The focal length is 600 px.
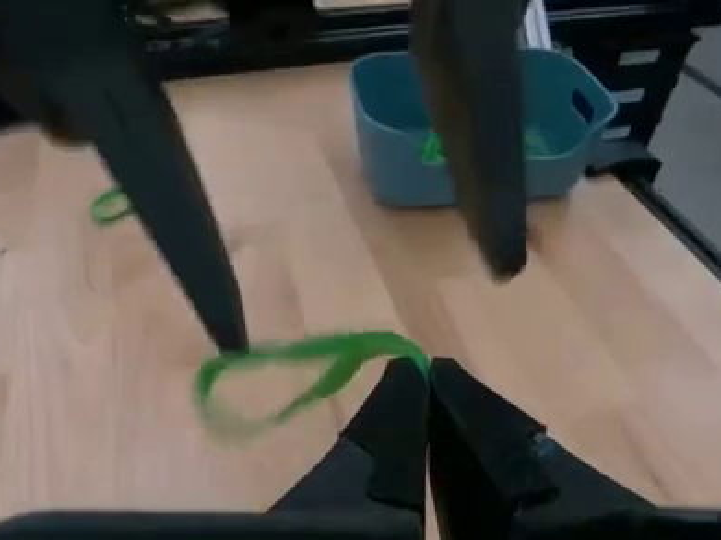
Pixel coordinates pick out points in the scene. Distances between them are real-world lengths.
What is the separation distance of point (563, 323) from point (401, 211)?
0.122 metres

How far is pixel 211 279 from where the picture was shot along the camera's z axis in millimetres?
101

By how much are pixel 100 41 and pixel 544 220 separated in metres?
0.311

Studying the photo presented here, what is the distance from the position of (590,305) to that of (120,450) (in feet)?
0.792

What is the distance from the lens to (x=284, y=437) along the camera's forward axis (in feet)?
0.835

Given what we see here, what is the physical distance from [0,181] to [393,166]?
0.254 metres

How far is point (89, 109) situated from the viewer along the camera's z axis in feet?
0.336

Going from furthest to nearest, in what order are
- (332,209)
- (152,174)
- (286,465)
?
(332,209) → (286,465) → (152,174)

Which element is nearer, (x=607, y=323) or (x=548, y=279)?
(x=607, y=323)

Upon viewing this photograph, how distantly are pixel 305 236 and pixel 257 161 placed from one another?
0.286ft

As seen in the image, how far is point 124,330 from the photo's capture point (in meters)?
0.297

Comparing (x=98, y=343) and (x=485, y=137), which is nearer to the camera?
(x=485, y=137)

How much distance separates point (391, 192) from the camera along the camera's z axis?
1.192 feet

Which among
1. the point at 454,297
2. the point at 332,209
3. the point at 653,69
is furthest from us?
the point at 653,69

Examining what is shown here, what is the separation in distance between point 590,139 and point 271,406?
0.793ft

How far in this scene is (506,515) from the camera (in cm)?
5.9

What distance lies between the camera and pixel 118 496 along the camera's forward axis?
0.233m

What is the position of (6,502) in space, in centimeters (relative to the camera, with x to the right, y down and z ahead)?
(-13.9, 9.1, 23.0)

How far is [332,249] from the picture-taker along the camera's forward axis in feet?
1.136

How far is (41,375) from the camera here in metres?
0.276

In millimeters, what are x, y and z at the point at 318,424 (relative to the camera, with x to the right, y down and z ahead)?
(-19, 68, 260)

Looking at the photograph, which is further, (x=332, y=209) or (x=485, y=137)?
(x=332, y=209)

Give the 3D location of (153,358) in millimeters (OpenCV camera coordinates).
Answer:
(-99, 42, 285)
